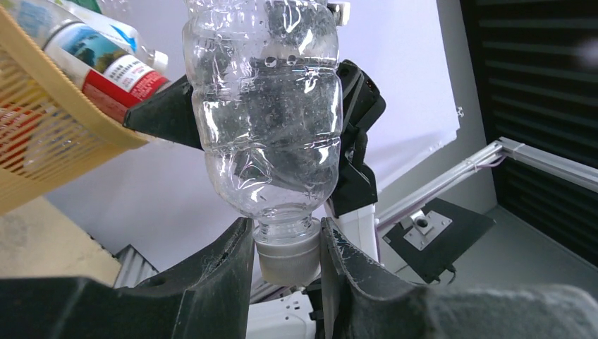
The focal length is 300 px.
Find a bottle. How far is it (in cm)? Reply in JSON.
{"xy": [260, 44], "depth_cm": 10.1}
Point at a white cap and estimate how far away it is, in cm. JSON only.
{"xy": [289, 261], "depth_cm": 12.4}
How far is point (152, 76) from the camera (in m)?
0.28
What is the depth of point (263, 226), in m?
0.12
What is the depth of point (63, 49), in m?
0.26
